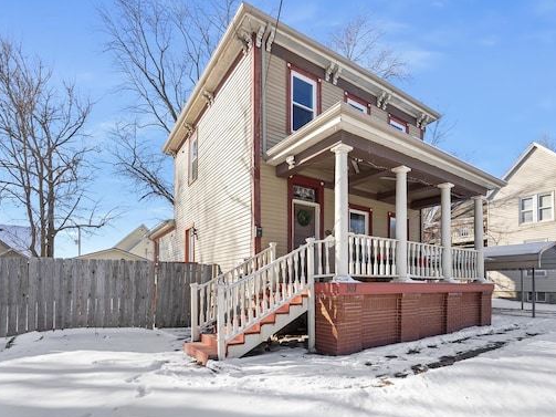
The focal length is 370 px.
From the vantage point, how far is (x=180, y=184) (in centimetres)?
1551

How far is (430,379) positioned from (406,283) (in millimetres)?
2874

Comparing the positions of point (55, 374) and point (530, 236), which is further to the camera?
point (530, 236)

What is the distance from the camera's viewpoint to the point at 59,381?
15.8 feet

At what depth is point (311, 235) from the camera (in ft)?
30.5

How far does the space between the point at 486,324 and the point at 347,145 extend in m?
6.60

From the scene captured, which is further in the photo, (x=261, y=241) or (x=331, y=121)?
(x=261, y=241)

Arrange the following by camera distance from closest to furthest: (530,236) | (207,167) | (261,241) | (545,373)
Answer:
1. (545,373)
2. (261,241)
3. (207,167)
4. (530,236)

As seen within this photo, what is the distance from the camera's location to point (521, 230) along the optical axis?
61.2ft

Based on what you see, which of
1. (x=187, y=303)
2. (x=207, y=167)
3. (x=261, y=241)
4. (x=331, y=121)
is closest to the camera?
(x=331, y=121)

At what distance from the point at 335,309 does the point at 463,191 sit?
5.72 m

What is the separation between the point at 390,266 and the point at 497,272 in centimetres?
1467

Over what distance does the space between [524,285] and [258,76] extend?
17146 mm

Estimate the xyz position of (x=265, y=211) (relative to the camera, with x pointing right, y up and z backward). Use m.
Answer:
(-0.26, -0.07, -8.33)

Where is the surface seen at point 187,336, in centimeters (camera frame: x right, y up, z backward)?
(-194, -276, -829)

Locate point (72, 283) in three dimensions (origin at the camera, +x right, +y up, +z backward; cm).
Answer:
(-453, -165, -865)

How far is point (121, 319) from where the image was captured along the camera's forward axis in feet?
29.7

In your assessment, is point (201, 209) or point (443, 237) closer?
point (443, 237)

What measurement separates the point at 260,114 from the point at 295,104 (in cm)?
120

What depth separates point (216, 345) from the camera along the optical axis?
605cm

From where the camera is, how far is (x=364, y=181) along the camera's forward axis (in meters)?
8.86

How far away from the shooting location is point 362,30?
887 inches

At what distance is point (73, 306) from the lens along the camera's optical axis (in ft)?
28.4
